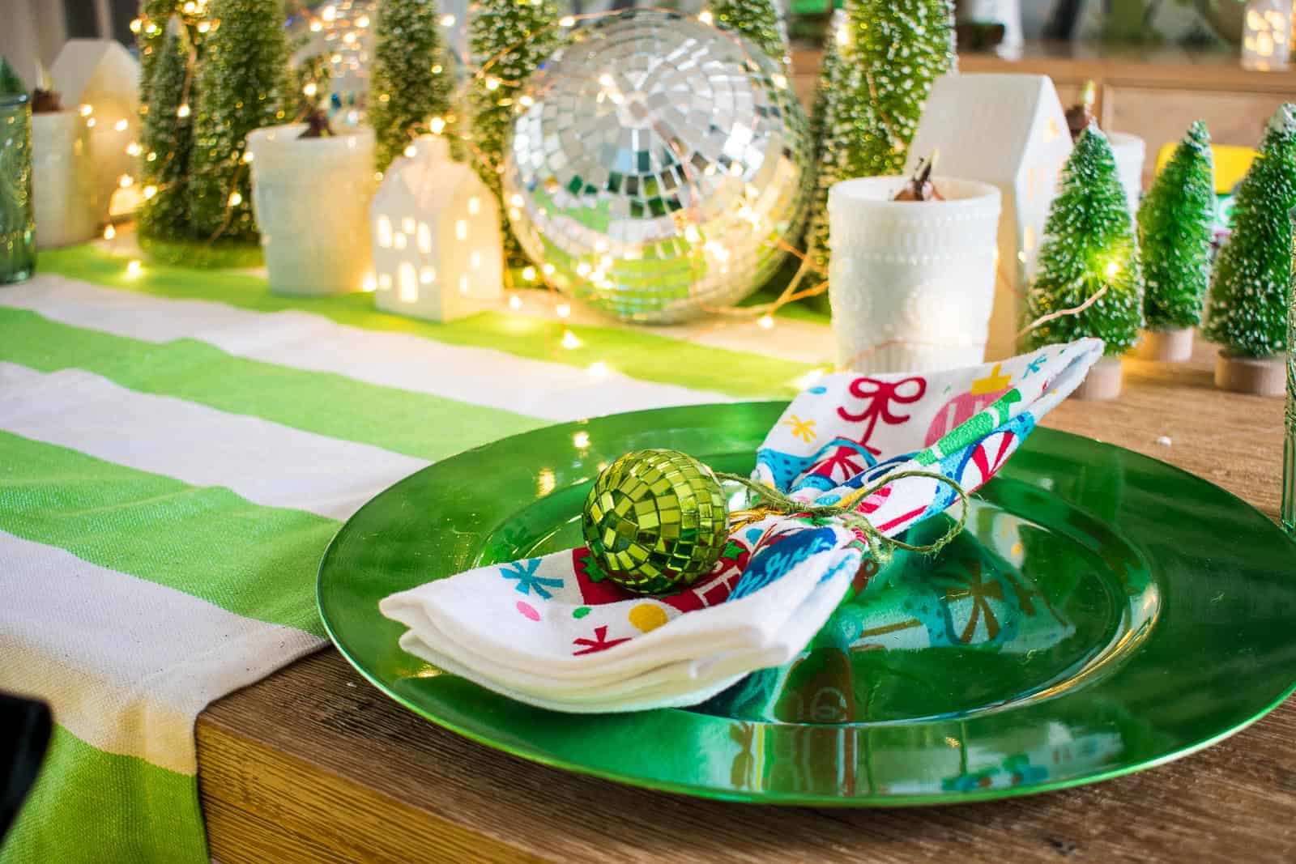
**Which has the lower depth value, the small green disco ball ornament @ [656, 521] or the spot at pixel [448, 189]?**
small green disco ball ornament @ [656, 521]

**Which is nearest the camera out of the jute string tied around napkin @ [848, 511] and the large silver disco ball?**
jute string tied around napkin

**Which object, the folded white napkin @ [758, 563] or the white textured pot @ [911, 274], has more distance to the camera?**
white textured pot

**Seen from the camera, which is farther off, the spot at pixel [680, 125] or the spot at pixel [415, 18]?**
spot at pixel [415, 18]

**What distance is the white ceramic house @ [1003, 159] from the camera at? Measure in cm. Leave out the unit.**
93.4

**What distance separates the spot at pixel [341, 146] from the camera? Measure in cm. Leave out the unit.**
110.9

**Work out how far the white ceramic house @ [1003, 159] is from the folded white napkin @ [758, 563]. Measure in cm. Leave out the unit.**
39.6

